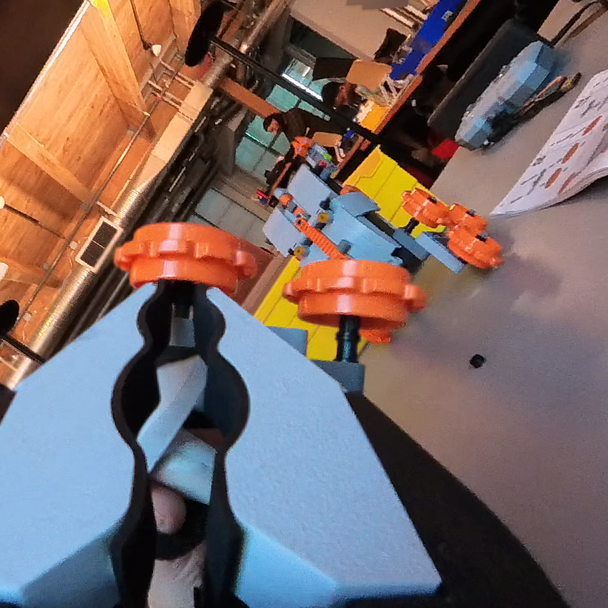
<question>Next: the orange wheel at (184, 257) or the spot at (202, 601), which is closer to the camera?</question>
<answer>The orange wheel at (184, 257)</answer>
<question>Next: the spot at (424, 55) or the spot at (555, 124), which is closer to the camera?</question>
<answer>The spot at (555, 124)</answer>
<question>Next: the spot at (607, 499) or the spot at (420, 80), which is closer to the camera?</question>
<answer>The spot at (607, 499)</answer>
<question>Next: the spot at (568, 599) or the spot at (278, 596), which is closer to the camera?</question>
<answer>The spot at (278, 596)</answer>
